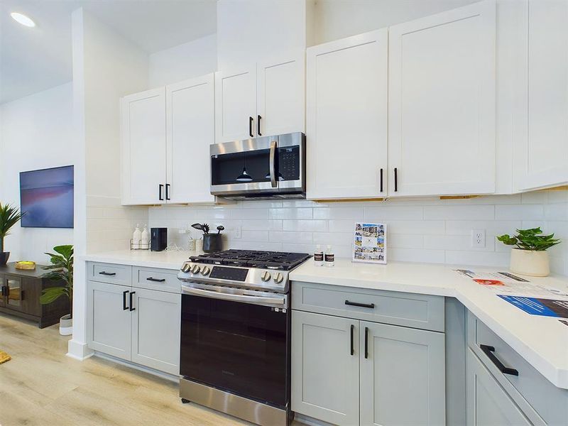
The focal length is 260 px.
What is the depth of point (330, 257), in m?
1.731
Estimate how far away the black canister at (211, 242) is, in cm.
237.3
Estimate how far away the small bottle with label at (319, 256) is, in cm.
177.2
